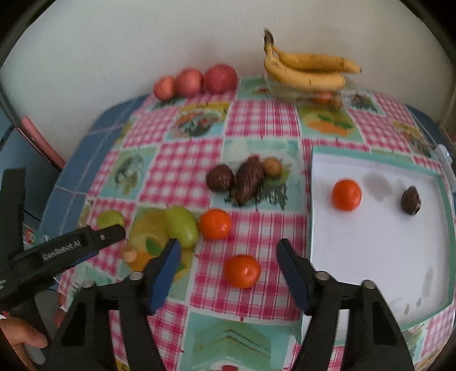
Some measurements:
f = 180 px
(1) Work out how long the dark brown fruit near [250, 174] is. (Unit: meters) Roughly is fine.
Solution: 0.06 meters.
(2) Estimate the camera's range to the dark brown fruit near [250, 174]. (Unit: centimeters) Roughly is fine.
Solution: I'd estimate 21 centimeters.
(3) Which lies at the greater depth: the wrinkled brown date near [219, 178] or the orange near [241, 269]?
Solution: That would be the wrinkled brown date.
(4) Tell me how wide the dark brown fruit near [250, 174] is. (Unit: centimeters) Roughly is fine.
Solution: Roughly 3 centimeters.
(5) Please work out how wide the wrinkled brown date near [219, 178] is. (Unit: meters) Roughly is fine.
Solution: About 0.03 meters, judging by the image.
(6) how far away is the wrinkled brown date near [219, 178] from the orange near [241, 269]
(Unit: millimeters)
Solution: Looks like 111 millimeters.
